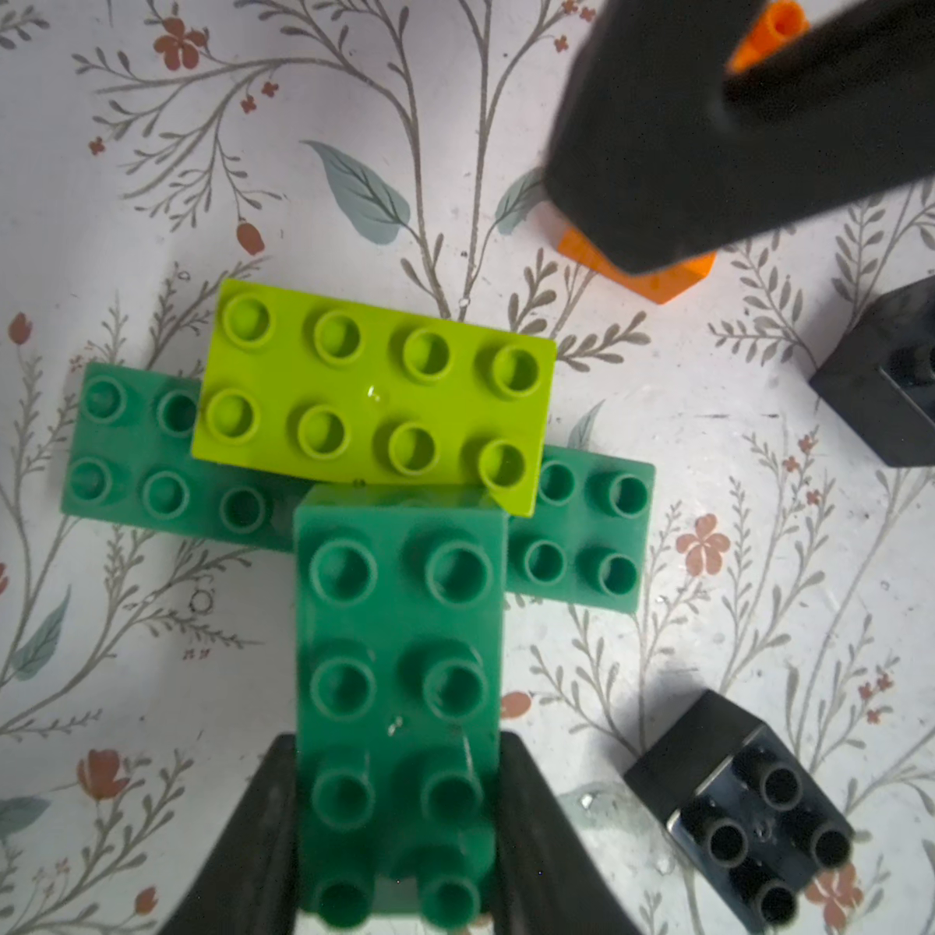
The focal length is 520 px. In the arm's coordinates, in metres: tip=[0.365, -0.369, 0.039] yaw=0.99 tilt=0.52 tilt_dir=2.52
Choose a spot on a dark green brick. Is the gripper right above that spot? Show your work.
Dark green brick: at (396, 632)
Where the gripper would land: (405, 757)
Offset right in the image ≈ -0.001 m
Offset up in the image ≈ 0.027 m
Image right, in the arm's axes = (cos(yaw), sin(yaw)) = (cos(0.99), sin(0.99)) = (0.549, 0.836)
Image up, in the arm's axes = (-sin(yaw), cos(yaw)) = (-0.836, 0.549)
Move = offset right × image right + offset up × image up = -0.001 × (0.549, 0.836) + 0.027 × (-0.836, 0.549) = (-0.023, 0.014) m
New position = tip + move = (0.365, -0.369) + (-0.023, 0.014) = (0.342, -0.355) m
Length of the move = √((-0.023)² + 0.014²) = 0.027 m
Lined up (within 0.02 m)? 0.027 ≥ 0.02, so no
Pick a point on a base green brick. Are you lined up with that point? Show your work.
Base green brick: at (146, 469)
Where the gripper would land: (405, 757)
Offset right in the image ≈ -0.057 m
Offset up in the image ≈ 0.051 m
Image right, in the arm's axes = (cos(yaw), sin(yaw)) = (cos(0.99), sin(0.99)) = (0.549, 0.836)
Image up, in the arm's axes = (-sin(yaw), cos(yaw)) = (-0.836, 0.549)
Move = offset right × image right + offset up × image up = -0.057 × (0.549, 0.836) + 0.051 × (-0.836, 0.549) = (-0.074, -0.020) m
New position = tip + move = (0.365, -0.369) + (-0.074, -0.020) = (0.291, -0.389) m
Length of the move = √((-0.074)² + (-0.020)²) = 0.077 m
Lined up (within 0.02 m)? 0.077 ≥ 0.02, so no
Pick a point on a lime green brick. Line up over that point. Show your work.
Lime green brick: at (372, 398)
Where the gripper would land: (405, 757)
Offset right in the image ≈ -0.005 m
Offset up in the image ≈ 0.061 m
Image right, in the arm's axes = (cos(yaw), sin(yaw)) = (cos(0.99), sin(0.99)) = (0.549, 0.836)
Image up, in the arm's axes = (-sin(yaw), cos(yaw)) = (-0.836, 0.549)
Move = offset right × image right + offset up × image up = -0.005 × (0.549, 0.836) + 0.061 × (-0.836, 0.549) = (-0.054, 0.029) m
New position = tip + move = (0.365, -0.369) + (-0.054, 0.029) = (0.311, -0.340) m
Length of the move = √((-0.054)² + 0.029²) = 0.061 m
Lined up to begin with (within 0.02 m)? 0.061 ≥ 0.02, so no
